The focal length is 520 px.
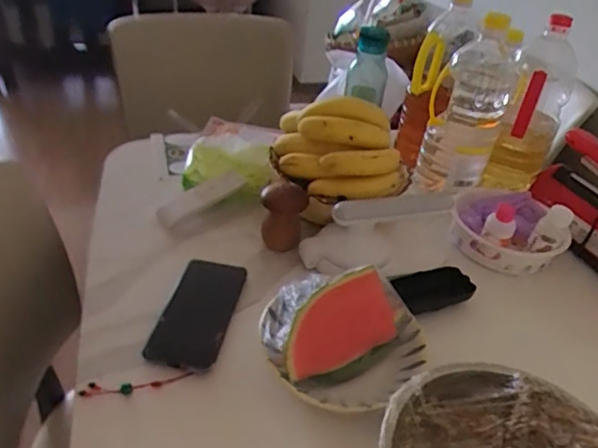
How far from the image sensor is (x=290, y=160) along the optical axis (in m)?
0.70

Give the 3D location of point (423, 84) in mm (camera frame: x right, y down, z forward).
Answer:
(195, -220, 815)

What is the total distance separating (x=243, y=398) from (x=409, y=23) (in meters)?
1.10

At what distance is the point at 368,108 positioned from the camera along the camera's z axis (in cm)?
69.1

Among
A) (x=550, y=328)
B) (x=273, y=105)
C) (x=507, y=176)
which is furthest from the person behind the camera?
(x=273, y=105)

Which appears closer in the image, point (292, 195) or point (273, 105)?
point (292, 195)

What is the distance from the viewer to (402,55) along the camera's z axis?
132.8 cm

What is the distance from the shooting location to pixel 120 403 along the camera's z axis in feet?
1.66

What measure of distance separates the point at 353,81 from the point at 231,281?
1.390 feet

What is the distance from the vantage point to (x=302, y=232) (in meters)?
0.69

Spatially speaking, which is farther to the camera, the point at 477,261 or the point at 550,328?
the point at 477,261

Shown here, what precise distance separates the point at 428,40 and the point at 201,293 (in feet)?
1.60

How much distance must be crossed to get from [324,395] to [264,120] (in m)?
0.81

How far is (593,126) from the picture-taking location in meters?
1.00

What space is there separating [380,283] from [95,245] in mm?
404

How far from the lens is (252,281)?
0.66 m

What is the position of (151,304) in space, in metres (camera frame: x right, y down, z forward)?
(-0.171, 0.094, 0.604)

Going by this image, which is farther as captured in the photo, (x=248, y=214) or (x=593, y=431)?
(x=248, y=214)

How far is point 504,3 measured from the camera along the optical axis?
61.60 inches

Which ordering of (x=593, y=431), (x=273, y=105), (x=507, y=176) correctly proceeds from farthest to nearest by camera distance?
(x=273, y=105) > (x=507, y=176) > (x=593, y=431)

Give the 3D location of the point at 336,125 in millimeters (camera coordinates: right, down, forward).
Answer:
(49, -126, 667)

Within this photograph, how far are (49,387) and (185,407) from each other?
48.6 cm

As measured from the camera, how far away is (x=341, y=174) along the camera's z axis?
672mm
